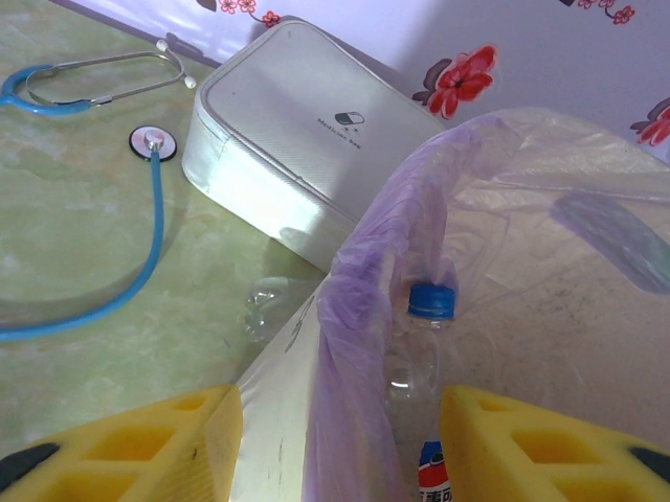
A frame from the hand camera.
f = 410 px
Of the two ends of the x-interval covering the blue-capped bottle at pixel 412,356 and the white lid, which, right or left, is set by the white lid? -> Left.
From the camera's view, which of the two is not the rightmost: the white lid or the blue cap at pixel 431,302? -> The white lid.
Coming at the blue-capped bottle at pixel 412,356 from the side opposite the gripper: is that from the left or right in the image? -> Right.
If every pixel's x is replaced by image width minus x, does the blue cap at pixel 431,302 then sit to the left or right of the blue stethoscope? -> Left.
